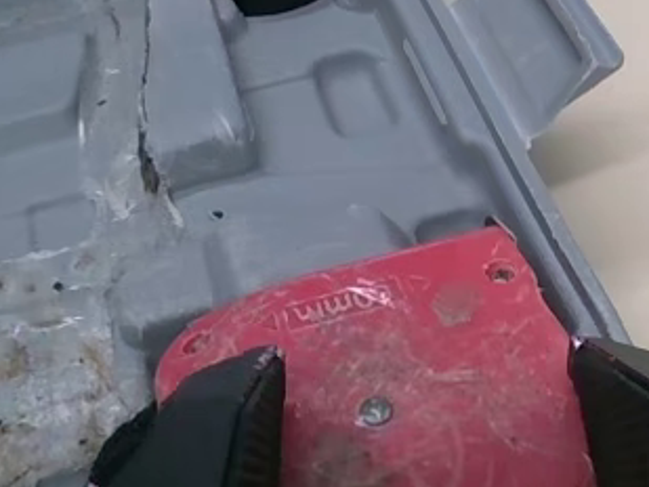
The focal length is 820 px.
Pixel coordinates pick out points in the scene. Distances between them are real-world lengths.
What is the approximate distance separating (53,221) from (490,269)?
8.8 centimetres

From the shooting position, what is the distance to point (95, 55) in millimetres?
191

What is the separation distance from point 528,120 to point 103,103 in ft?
0.296

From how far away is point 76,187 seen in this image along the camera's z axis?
16.9cm

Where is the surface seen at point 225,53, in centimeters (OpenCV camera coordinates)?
(-2.1, -4.0, 17.7)

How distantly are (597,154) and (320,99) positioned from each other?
2.27 inches

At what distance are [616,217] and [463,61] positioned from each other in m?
0.042

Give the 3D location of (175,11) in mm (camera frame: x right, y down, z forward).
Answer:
(-32, -51, 185)

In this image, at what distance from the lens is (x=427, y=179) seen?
15.4cm

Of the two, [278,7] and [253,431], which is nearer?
[253,431]

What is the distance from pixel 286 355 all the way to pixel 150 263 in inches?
1.67

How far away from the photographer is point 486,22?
16.5 centimetres

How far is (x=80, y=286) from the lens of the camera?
0.153m

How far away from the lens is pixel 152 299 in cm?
14.1

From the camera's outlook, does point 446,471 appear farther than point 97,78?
No

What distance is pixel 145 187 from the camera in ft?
0.544

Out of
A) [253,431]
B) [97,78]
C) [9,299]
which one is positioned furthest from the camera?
[97,78]

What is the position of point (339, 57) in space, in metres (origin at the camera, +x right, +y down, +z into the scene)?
(0.003, -0.040, 0.180)

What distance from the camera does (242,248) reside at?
0.484 ft

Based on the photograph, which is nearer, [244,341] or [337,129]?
[244,341]

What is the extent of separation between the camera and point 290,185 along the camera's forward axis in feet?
0.522

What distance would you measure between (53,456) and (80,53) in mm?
98

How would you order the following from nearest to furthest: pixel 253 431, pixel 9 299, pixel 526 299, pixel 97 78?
pixel 253 431, pixel 526 299, pixel 9 299, pixel 97 78
